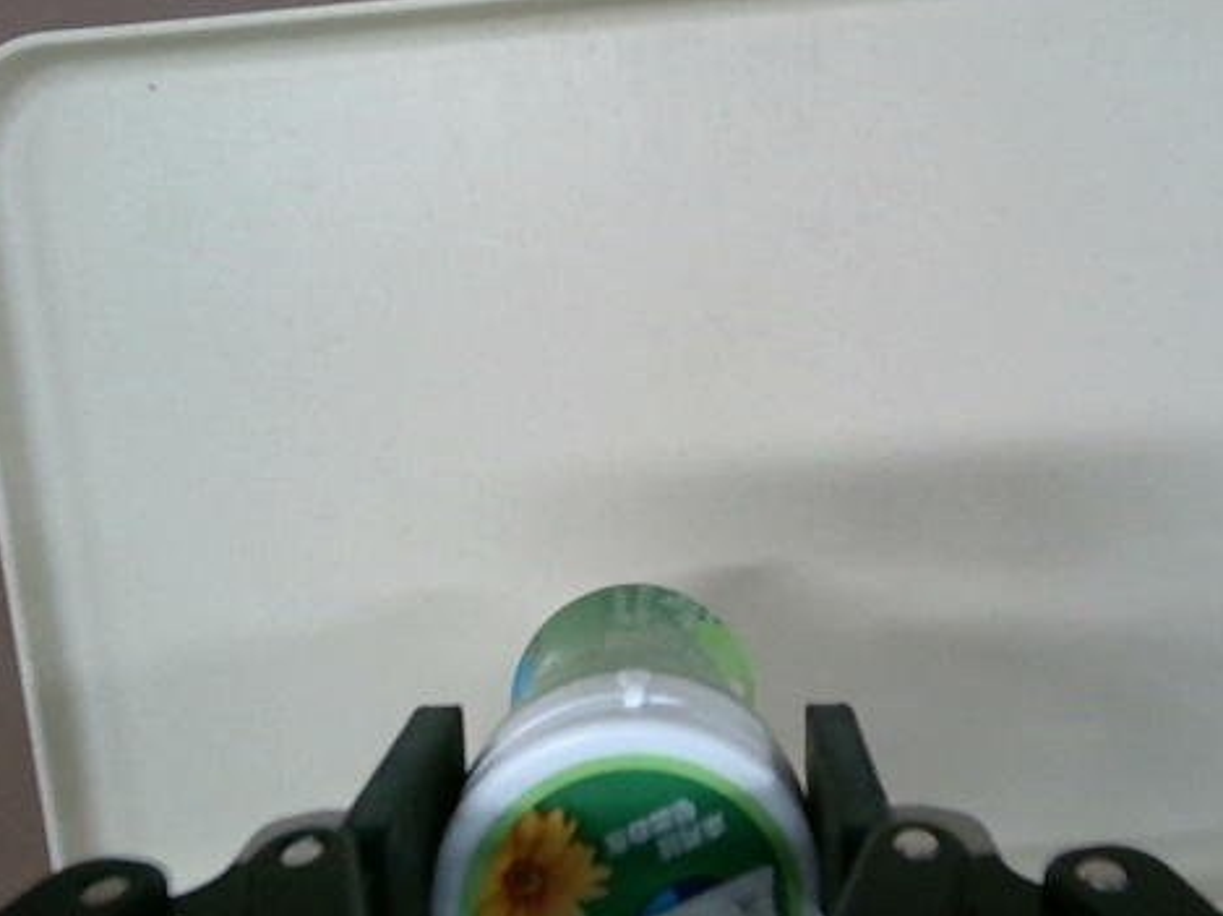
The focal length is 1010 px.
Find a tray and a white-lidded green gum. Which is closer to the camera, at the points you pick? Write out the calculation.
Tray: at (637, 288), depth ≈ 27.8 cm
White-lidded green gum: at (632, 810), depth ≈ 13.3 cm
Depths: 13.3 < 27.8
Closer: white-lidded green gum
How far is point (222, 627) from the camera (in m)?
0.290
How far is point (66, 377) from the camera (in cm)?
28.3
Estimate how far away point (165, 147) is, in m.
0.276
